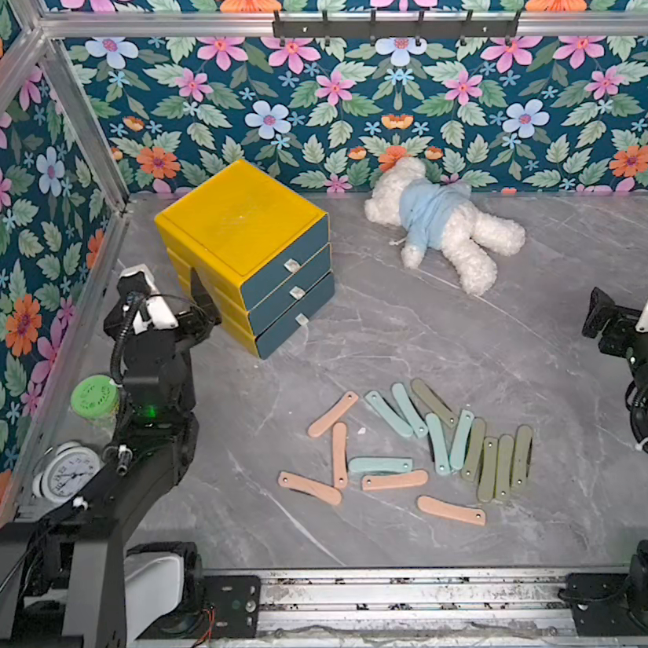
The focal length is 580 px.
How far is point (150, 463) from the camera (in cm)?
58.1
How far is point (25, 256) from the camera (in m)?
0.959
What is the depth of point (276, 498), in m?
0.844
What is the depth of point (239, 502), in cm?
84.3
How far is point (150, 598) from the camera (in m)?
0.577
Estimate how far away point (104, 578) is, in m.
0.428
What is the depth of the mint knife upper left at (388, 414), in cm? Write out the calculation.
Actual span ≈ 9.5 cm
Opposite edges: (367, 391), (408, 437)
Span in the image = √((408 − 367)² + (437 − 391)²) = 62 px
Depth = focal length × actual span / span in the image = 580 × 9.5 / 62 = 88.9 cm
